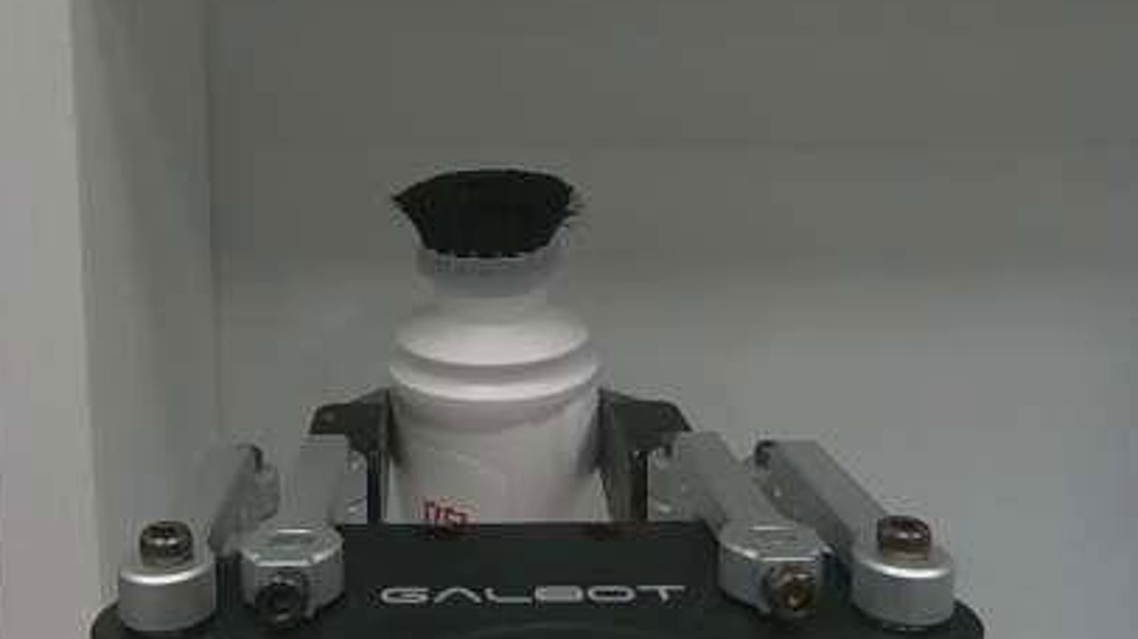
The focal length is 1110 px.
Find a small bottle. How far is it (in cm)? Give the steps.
Pixel: (494, 368)
Opposite edges: (396, 349), (589, 345)
Span in the image = sqrt((589 - 396)**2 + (349 - 345)**2) = 193 px
True span ~ 3.7 cm
Distance = focal length * true span / span in the image = 1110 * 3.7 / 193 = 21.3 cm
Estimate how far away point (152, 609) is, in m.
0.126
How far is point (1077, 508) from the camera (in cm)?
27.5
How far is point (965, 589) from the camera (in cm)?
27.9
